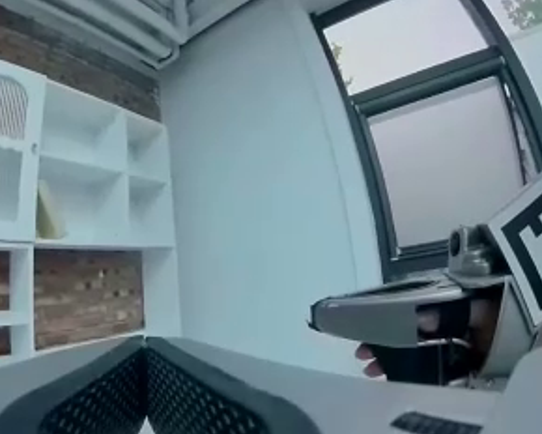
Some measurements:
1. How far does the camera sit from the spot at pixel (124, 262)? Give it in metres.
1.339
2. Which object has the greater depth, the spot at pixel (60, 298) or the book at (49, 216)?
spot at pixel (60, 298)
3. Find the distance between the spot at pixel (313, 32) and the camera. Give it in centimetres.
141.0
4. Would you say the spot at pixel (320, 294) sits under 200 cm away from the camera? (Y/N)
Y
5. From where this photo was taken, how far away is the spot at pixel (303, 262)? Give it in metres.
1.360
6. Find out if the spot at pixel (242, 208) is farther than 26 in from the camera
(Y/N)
Y
